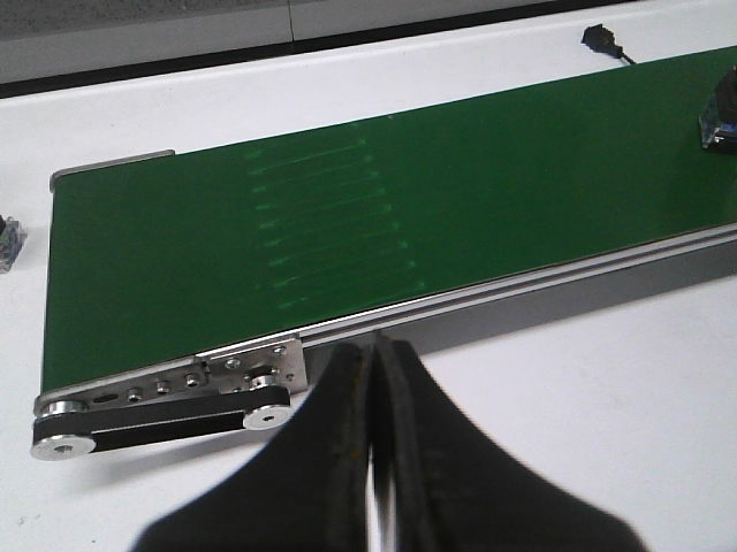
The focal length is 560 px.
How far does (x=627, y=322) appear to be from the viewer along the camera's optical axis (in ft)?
1.24

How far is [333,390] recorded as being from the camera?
98mm

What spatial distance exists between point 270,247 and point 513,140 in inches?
7.00

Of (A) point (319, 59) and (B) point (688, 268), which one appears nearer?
(B) point (688, 268)

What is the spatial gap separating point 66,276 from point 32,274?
0.11m

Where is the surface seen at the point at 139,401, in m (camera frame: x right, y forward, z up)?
(-0.118, 0.292, -0.078)

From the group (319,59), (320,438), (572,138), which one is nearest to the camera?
(320,438)

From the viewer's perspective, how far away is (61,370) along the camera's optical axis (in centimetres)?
28.6

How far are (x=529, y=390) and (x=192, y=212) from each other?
0.770 ft

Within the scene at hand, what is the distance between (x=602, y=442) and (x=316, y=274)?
0.19 metres

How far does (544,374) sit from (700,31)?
433 millimetres

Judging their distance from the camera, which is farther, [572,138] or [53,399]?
[572,138]

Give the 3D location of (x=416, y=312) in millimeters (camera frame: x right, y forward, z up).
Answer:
(27, 320, -35)

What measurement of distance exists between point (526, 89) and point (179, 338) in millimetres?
292

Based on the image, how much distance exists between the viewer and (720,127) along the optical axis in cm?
35.6

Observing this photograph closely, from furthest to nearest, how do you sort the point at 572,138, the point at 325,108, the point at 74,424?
the point at 325,108
the point at 572,138
the point at 74,424

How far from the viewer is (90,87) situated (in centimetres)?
52.4

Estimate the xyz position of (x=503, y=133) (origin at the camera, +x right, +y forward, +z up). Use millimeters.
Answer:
(91, 385, 79)

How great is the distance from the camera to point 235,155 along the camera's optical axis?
375 mm

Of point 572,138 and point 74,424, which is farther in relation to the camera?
point 572,138

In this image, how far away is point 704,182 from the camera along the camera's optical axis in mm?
355

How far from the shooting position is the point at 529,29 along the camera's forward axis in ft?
1.90

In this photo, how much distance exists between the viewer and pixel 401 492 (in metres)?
0.07
